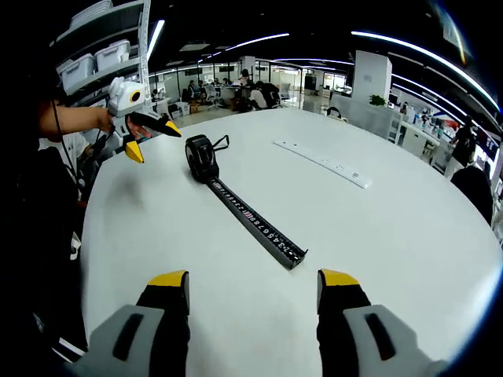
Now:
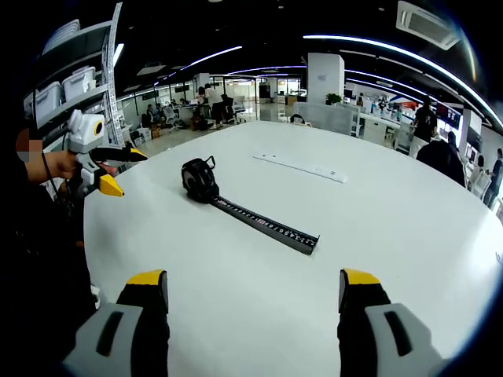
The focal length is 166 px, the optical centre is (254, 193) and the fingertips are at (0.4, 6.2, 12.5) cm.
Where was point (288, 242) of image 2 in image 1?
[268, 247]
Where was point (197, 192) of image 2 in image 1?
[195, 170]
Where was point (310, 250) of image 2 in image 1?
[291, 265]
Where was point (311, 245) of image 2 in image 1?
[294, 259]
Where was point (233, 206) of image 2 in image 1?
[226, 191]
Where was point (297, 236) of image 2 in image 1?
[281, 243]
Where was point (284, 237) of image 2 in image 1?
[265, 240]
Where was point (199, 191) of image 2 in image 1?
[197, 169]
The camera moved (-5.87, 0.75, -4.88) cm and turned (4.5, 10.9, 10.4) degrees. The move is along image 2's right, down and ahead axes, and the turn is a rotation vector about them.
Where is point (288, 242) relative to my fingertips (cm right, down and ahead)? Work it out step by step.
Same point in image 1: (268, 247)
Lens distortion: small
With the camera's turn undone = (268, 247) rotated by (-4.5, -10.9, -10.4) degrees = (247, 261)
Disparity in x = 247 - 288 = -41 px
Pixels from centre = 247 - 254 = -7 px
Depth = (focal length × move right - pixels from centre × move ahead) / disparity = (166 × (-5.87) - (-7) × (-4.88)) / (-41) = (-974.42 - 34.16) / (-41) = -1008.58 / (-41) = 24.6 cm
Right of the camera ≈ 5.2 cm
Down from the camera ≈ 7.5 cm
Offset = (right, down, depth) - fingertips = (5.2, 7.5, 24.6) - (0.4, 6.2, 12.5) = (4.8, 1.3, 12.1) cm
Between the fingers? no
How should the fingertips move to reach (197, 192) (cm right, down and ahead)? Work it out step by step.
Same point in image 1: (195, 170)
Lens distortion: small
With the camera's turn undone = (195, 170) rotated by (-4.5, -10.9, -10.4) degrees = (155, 197)
Disparity in x = 155 - 197 = -42 px
Pixels from centre = 155 - 254 = -99 px
Depth = (focal length × move right - pixels from centre × move ahead) / disparity = (166 × (-5.87) - (-99) × (-4.88)) / (-42) = (-974.42 - 483.12) / (-42) = -1457.54 / (-42) = 34.7 cm
Right of the camera ≈ -12.5 cm
Down from the camera ≈ -0.2 cm
Offset = (right, down, depth) - fingertips = (-12.5, -0.2, 34.7) - (0.4, 6.2, 12.5) = (-12.9, -6.4, 22.2) cm
Between the fingers? no
